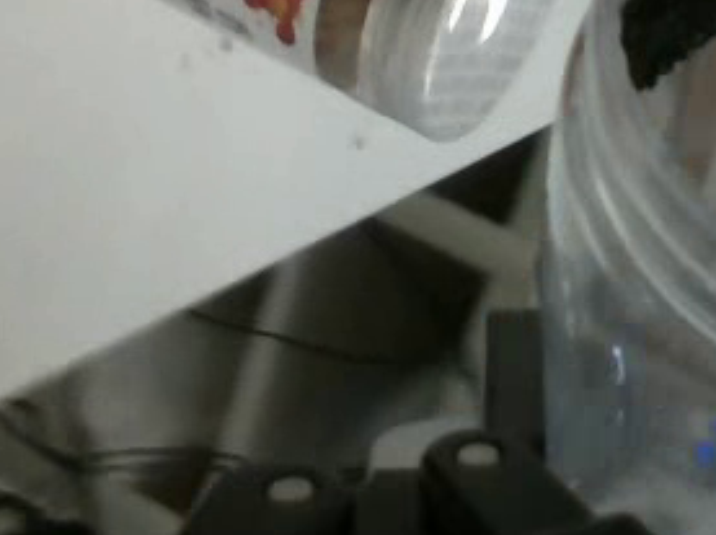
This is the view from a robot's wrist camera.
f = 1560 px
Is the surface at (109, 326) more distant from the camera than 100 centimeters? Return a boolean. False
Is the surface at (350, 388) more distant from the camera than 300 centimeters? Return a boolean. False
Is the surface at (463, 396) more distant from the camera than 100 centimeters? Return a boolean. True
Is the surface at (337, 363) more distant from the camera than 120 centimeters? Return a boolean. True
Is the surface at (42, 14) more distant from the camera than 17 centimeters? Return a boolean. True
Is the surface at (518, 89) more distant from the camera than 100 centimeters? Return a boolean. False
